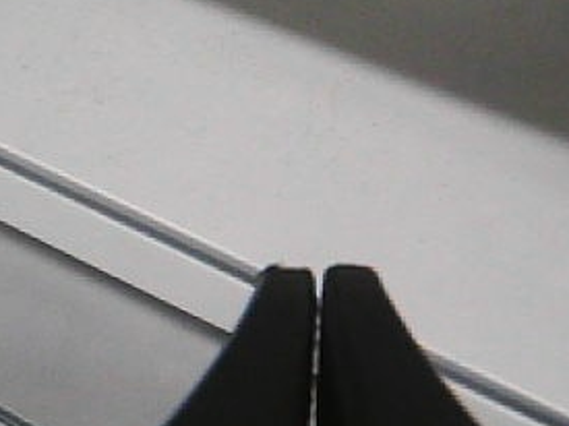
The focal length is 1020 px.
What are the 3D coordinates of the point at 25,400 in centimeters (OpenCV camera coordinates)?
(-17.5, 12.5, 72.6)

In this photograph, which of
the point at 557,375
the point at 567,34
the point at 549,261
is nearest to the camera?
the point at 557,375

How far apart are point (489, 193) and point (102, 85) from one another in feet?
0.637

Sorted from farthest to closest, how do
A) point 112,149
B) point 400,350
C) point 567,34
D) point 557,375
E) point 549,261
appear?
1. point 567,34
2. point 112,149
3. point 549,261
4. point 557,375
5. point 400,350

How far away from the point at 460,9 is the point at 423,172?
0.124 meters

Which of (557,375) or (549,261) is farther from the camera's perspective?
(549,261)

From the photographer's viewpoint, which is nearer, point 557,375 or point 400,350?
point 400,350

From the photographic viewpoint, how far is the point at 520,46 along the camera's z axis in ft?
1.734

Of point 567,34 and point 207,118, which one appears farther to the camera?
point 567,34

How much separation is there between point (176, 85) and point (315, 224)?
10.9 centimetres

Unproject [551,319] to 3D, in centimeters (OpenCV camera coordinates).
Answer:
(10.9, 4.3, 42.2)

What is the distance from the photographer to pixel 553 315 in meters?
0.424

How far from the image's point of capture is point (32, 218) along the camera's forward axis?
0.478 m

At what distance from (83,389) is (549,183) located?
1.300ft

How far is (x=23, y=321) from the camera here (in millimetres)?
778

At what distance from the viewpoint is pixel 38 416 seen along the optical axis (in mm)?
717

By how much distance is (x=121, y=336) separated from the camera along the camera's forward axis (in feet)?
2.494

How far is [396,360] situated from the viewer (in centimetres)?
9.5

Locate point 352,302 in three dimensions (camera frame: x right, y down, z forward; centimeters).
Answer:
(0.7, 0.9, 10.7)

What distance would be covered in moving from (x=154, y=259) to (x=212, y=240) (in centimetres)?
2.8

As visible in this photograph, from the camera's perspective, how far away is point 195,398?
0.288ft

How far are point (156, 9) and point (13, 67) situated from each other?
0.267 feet

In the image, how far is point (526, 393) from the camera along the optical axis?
401mm
